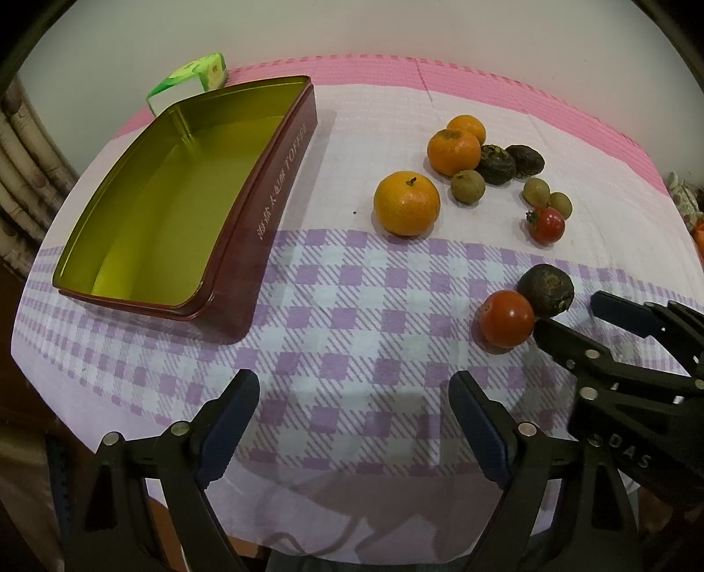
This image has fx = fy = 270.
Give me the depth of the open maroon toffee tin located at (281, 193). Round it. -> 17 centimeters.
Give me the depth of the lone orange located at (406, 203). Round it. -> 14 centimeters.
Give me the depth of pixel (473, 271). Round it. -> 16 centimeters.
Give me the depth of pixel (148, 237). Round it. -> 18 centimeters.
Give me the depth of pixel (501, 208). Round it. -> 18 centimeters.
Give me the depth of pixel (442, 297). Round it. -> 15 centimeters.
